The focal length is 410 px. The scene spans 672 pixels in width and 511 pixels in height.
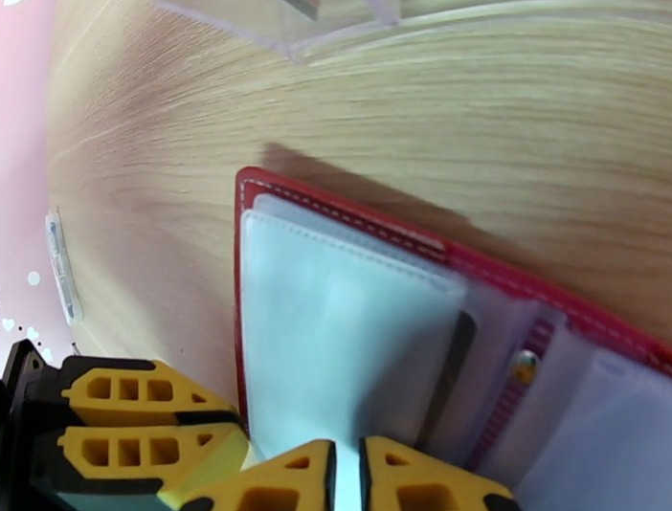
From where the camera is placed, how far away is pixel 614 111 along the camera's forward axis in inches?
1.91

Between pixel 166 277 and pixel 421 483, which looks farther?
pixel 166 277

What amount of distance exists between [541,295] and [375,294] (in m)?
0.036

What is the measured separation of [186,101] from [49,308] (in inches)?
22.00

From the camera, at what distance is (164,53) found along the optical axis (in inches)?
5.29

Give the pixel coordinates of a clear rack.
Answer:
(273, 0)

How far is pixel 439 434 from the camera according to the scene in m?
0.083

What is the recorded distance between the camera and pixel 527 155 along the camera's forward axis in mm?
61

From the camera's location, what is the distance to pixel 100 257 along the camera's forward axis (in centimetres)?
25.2

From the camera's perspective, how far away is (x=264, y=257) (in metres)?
0.106

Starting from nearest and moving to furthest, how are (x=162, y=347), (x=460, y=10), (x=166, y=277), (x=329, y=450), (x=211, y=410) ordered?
1. (x=460, y=10)
2. (x=329, y=450)
3. (x=211, y=410)
4. (x=166, y=277)
5. (x=162, y=347)

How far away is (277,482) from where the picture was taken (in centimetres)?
6.8

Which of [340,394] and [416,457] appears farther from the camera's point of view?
[340,394]

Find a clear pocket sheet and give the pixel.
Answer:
(331, 354)

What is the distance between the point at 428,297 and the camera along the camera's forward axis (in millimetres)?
79

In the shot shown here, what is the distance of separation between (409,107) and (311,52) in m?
0.031

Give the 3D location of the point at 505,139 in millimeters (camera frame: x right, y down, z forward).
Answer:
(29, -20, 63)

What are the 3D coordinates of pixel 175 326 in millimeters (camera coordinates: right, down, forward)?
(-74, 33, 174)

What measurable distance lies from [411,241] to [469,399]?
1.40 inches
